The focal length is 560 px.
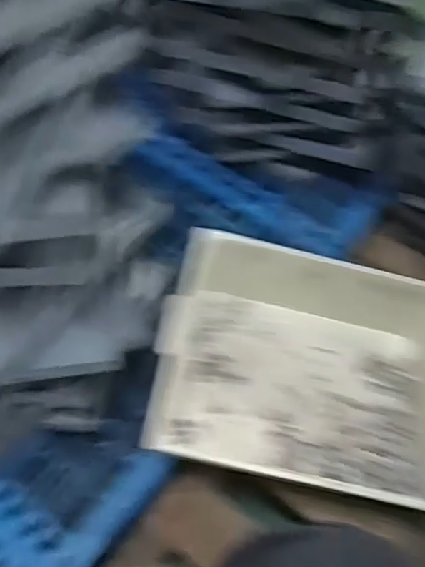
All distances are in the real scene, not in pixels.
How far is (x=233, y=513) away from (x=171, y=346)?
233 millimetres

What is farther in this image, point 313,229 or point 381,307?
point 313,229

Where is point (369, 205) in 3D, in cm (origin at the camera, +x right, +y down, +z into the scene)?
(25.4, -12.6, 89.5)

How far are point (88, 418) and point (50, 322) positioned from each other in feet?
0.528

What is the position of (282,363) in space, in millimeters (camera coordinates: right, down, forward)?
(94, 106, 757)

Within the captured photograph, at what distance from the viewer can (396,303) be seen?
74.3 cm

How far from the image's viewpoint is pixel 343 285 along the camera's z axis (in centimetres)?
75.6

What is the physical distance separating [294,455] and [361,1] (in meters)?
0.570

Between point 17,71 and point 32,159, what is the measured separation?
0.221ft

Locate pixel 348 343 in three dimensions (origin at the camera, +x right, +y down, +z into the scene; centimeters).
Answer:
(18.8, 8.2, 77.1)

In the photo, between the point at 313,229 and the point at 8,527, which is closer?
the point at 8,527

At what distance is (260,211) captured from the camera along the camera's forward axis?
927 mm

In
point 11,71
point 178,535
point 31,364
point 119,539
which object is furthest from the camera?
point 178,535

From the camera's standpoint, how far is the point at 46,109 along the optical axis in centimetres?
43.3

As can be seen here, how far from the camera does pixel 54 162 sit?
18.12 inches

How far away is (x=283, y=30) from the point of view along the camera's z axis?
749mm

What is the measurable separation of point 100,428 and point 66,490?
0.292ft

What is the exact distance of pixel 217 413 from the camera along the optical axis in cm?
71.4

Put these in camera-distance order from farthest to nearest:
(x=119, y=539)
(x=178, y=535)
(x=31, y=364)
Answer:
(x=178, y=535), (x=119, y=539), (x=31, y=364)

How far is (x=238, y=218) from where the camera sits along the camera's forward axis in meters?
0.922

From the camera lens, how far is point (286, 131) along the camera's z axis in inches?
34.79

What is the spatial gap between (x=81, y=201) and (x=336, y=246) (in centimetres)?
50.3

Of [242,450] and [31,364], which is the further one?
[242,450]
